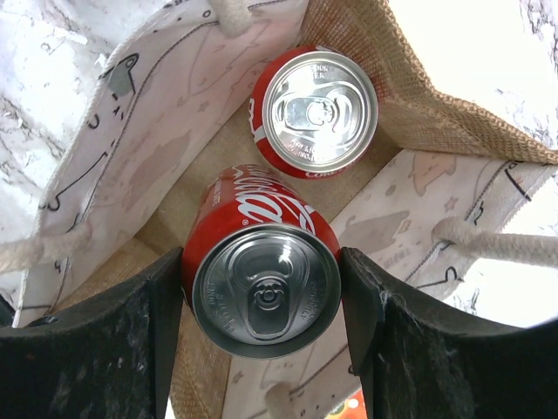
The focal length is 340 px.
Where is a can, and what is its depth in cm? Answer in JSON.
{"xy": [262, 279], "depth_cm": 11.6}
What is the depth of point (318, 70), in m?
0.151
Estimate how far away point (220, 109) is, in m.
0.232
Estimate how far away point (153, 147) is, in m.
0.187
